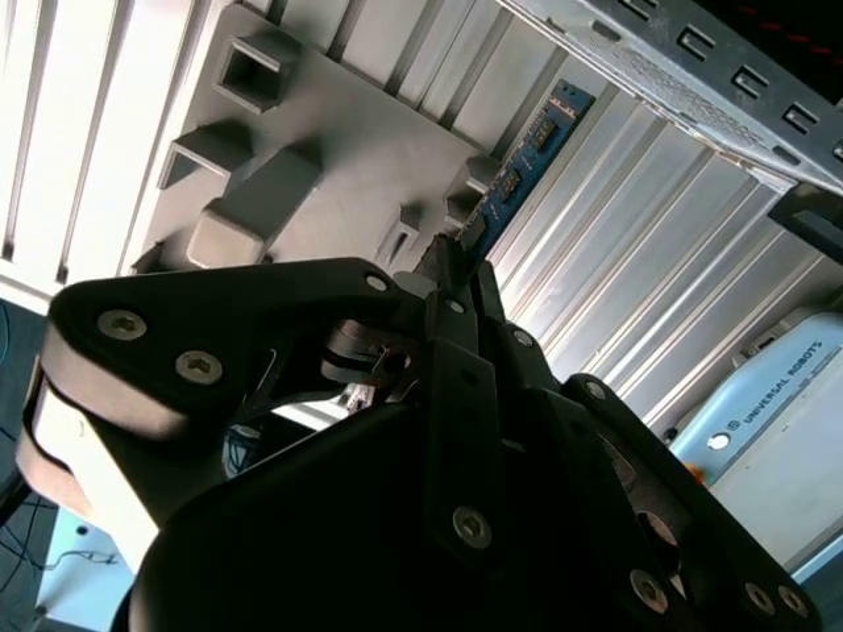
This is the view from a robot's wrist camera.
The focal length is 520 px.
(1) Length of the ram? [millimeters]
Solution: About 55 mm.
(2) So how far away from us is the ram in this picture? [millimeters]
Solution: 151 mm from the camera.
